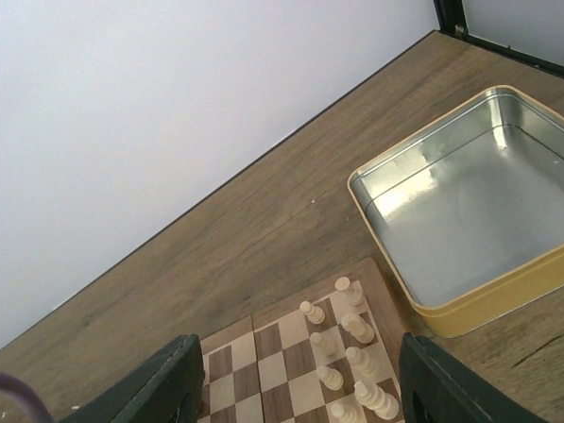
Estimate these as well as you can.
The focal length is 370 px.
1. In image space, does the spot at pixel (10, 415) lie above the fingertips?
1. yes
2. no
2.
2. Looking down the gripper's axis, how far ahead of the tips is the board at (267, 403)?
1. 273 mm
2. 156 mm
2.
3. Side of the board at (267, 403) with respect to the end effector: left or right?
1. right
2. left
2.
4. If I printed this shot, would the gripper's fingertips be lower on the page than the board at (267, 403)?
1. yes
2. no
2.
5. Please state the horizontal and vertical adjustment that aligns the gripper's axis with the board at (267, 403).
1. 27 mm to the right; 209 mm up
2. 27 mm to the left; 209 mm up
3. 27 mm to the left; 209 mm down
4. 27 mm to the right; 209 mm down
3.
